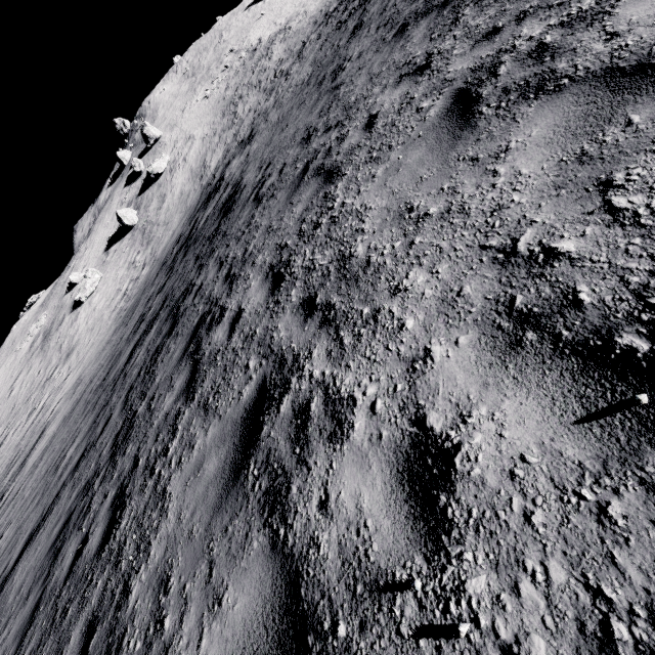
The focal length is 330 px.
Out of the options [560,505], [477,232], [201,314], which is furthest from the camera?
[201,314]

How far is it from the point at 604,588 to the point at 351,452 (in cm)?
134

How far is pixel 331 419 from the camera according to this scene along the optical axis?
8.27ft

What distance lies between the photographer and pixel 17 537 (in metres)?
8.94

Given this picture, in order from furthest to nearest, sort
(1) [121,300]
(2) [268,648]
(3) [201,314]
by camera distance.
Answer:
(1) [121,300]
(3) [201,314]
(2) [268,648]

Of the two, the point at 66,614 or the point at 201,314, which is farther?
the point at 201,314

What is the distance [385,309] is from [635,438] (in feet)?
5.67

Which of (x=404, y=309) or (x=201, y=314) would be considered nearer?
(x=404, y=309)

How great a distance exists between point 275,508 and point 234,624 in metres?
0.70

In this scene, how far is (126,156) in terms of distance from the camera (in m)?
60.2

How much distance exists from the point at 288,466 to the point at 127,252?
130 ft

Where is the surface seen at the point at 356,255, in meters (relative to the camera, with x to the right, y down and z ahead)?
(0.32, -0.78, 3.55)

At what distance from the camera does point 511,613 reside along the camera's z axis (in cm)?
128

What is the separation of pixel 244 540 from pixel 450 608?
162cm

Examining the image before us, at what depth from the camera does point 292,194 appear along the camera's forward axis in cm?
684

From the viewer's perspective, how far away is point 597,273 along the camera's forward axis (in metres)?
1.72

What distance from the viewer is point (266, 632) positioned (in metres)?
1.94

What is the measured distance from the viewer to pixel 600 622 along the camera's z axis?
1119mm

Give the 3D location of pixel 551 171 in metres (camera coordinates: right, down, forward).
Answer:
(1.56, -1.09, 2.29)

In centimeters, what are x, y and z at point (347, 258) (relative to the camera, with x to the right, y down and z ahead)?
(22, -77, 366)

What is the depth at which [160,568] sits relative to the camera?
3078 millimetres

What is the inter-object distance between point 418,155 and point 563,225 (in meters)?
2.27

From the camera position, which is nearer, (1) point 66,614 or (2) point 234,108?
(1) point 66,614
